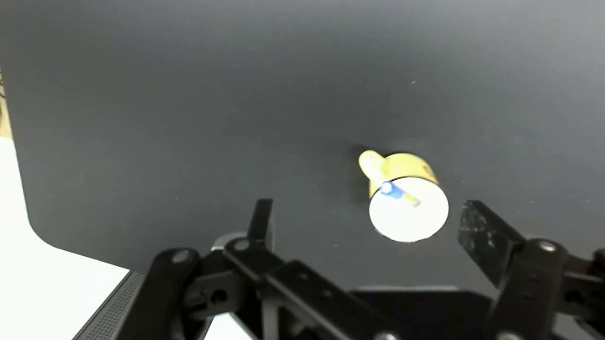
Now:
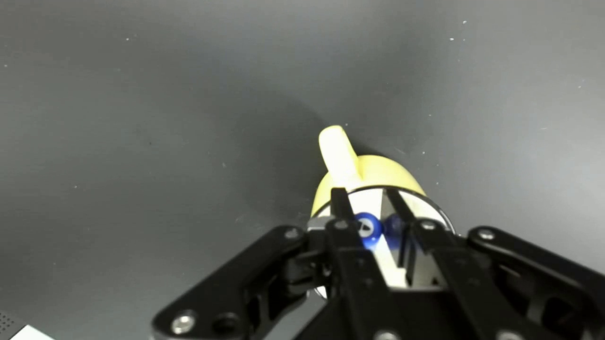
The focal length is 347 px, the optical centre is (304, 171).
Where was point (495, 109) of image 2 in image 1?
[454, 107]
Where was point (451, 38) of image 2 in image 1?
[413, 81]
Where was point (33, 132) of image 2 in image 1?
[212, 200]
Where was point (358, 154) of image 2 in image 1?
[385, 156]
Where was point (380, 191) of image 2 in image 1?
[397, 181]
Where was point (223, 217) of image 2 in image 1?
[323, 212]
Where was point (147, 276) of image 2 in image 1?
[292, 257]
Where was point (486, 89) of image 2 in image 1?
[444, 99]
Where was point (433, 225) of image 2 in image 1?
on the gripper
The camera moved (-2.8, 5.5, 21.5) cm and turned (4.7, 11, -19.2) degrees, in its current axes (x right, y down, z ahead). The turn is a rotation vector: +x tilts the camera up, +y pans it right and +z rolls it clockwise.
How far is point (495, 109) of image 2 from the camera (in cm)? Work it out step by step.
Same point in image 1: (454, 107)
Lens distortion: small
Corrected for the turn = (454, 107) rotated by (-4.7, -11, 19.2) degrees = (388, 177)
Parallax in x = 388 − 495 = -107 px
Pixels from centre = 388 − 304 = 84 px
Depth = (focal length × move right − pixels from centre × move ahead) / parallax = (347 × (-2.8) − 84 × 21.5) / (-107) = (-971.6 − 1806) / (-107) = -2777.6 / (-107) = 26.0 cm
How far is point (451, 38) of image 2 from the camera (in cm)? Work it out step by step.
Same point in image 1: (413, 81)
Lens distortion: small
Corrected for the turn = (413, 81) rotated by (-4.7, -11, 19.2) degrees = (361, 141)
Parallax in y = 141 − 38 = 103 px
Pixels from centre = 141 − 171 = -30 px
Depth = (focal length × move down − pixels from centre × move ahead) / parallax = (347 × 5.5 − (-30) × 21.5) / 103 = (1908.5 − (-645)) / 103 = 2553.5 / 103 = 24.8 cm
